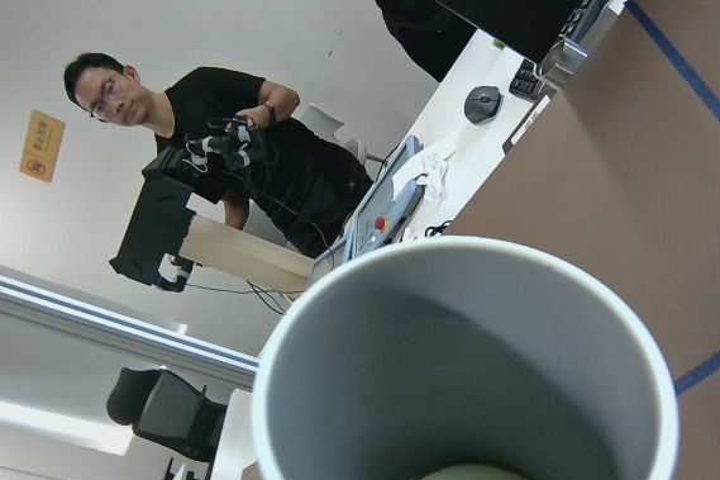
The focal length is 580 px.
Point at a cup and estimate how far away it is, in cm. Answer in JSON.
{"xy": [443, 352], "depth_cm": 14.6}
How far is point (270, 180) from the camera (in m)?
1.92
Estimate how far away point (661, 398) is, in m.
0.10
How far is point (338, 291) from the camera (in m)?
0.12
